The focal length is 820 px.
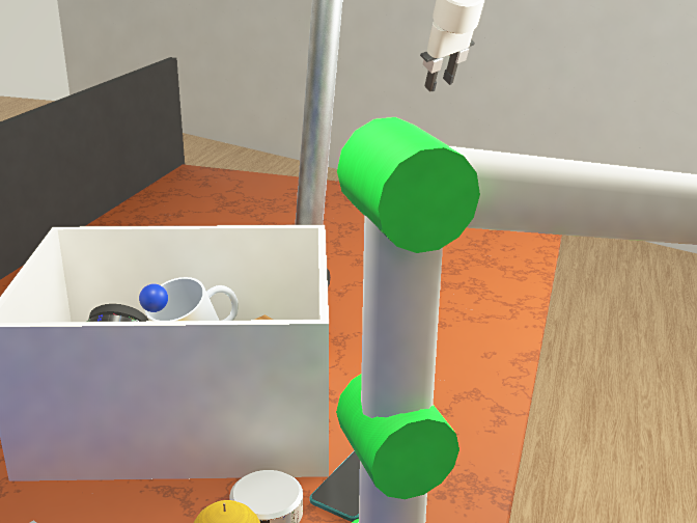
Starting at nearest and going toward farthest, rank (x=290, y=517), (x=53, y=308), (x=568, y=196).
(x=568, y=196) → (x=290, y=517) → (x=53, y=308)

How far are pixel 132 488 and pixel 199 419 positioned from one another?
0.412 ft

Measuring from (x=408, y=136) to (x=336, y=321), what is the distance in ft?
2.490

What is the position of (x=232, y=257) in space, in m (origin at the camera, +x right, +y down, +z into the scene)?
(-0.173, -0.005, 1.224)

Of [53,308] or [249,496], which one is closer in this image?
[249,496]

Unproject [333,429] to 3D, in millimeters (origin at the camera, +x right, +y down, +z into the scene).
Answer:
(-21, 230, 1129)

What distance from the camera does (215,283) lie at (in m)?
1.241

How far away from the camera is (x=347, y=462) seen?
105.1cm

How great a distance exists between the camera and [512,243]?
1.720 m

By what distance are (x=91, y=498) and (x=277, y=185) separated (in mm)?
1154

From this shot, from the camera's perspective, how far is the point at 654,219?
776 mm

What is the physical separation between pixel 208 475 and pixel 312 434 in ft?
0.474

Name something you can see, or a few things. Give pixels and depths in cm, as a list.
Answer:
- ball (154, 298): 112.1 cm
- can (271, 496): 95.1 cm

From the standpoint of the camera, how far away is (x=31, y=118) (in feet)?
5.134

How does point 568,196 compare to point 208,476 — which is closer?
point 568,196

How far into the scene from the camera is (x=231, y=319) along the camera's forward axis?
1.210 m

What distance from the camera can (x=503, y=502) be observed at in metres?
0.999

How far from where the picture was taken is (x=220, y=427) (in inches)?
39.37
